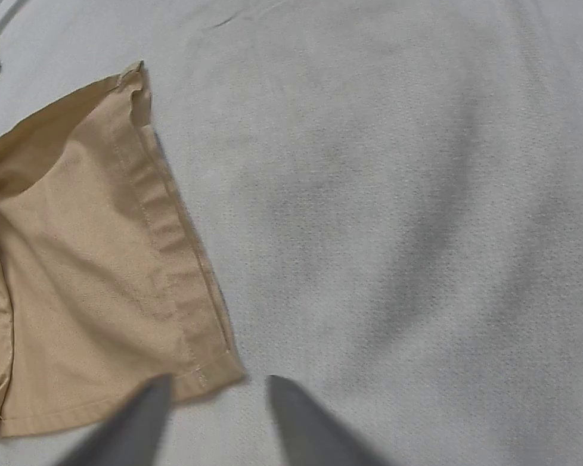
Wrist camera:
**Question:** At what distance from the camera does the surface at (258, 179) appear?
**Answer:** 160 mm

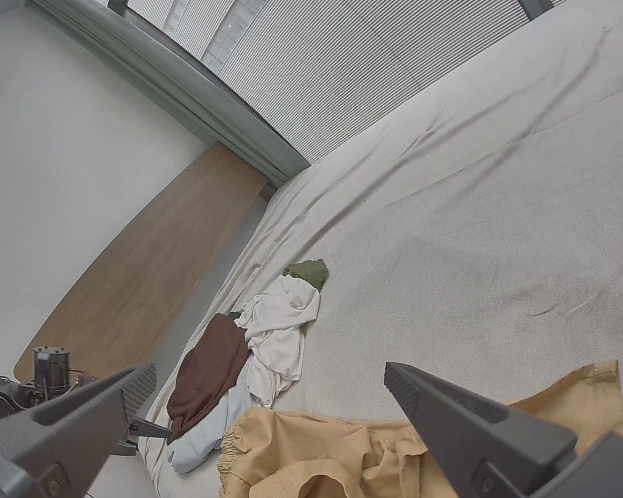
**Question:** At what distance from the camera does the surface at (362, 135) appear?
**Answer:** 1019 mm

